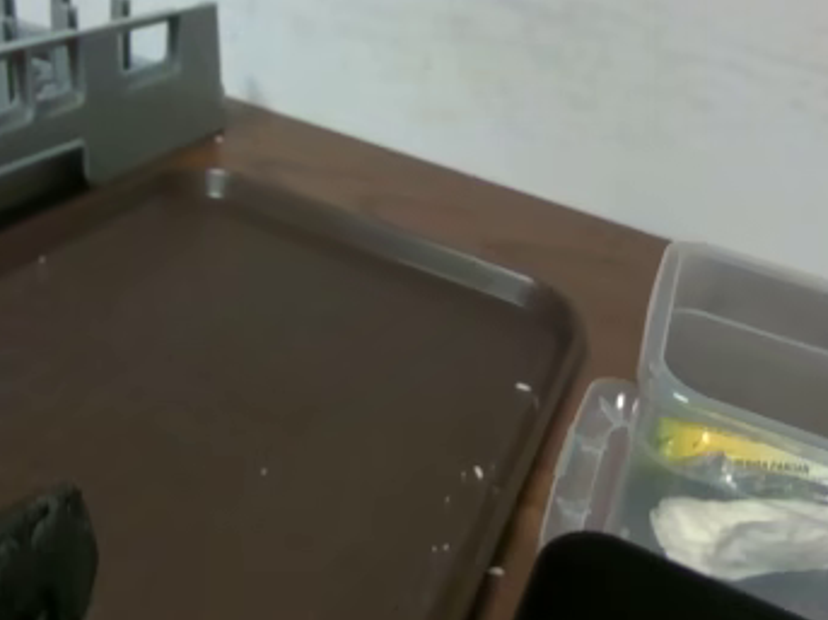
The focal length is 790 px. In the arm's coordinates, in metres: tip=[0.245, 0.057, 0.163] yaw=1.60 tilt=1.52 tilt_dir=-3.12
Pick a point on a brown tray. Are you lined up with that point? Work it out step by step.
Brown tray: pixel (203, 348)
Spot straight below the gripper: below the image
Gap right in the image ≈ -0.108 m
Gap up in the image ≈ 0.251 m
Image right, in the arm's axes = (cos(yaw), sin(yaw)) = (cos(1.60), sin(1.60)) = (-0.029, 1.000)
Image up, in the arm's axes = (-sin(yaw), cos(yaw)) = (-1.000, -0.029)
Move = gap right * image right + gap up * image up = -0.108 * (-0.029, 1.000) + 0.251 * (-1.000, -0.029) = (-0.248, -0.115) m
New position = tip + move = (0.245, 0.057) + (-0.248, -0.115) = (-0.003, -0.058) m
Length of the move = sqrt((-0.248)^2 + (-0.115)^2) = 0.273 m
Lined up (within 0.02 m)? 0.273 >= 0.02, so no
